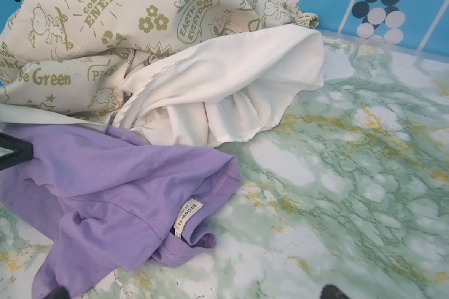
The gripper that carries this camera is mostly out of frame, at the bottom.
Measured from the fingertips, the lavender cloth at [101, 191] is 22 centimeters away.
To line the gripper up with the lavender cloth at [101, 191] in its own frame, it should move 10 centimeters to the left and 8 centimeters down.
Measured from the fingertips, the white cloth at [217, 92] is 25 centimeters away.
